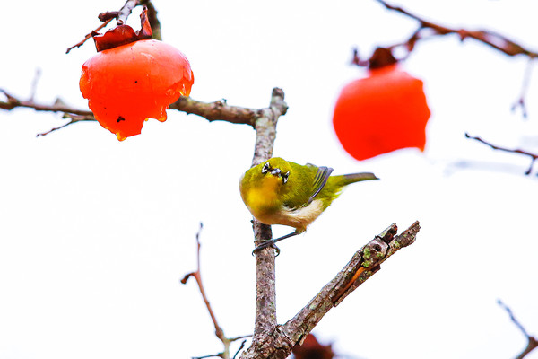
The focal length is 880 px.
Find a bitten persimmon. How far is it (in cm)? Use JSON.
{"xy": [133, 80], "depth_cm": 53.1}
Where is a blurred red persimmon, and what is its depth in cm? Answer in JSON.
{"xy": [381, 113], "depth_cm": 49.8}
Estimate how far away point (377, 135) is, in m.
0.500
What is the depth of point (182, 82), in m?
0.542
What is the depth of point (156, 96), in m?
0.536
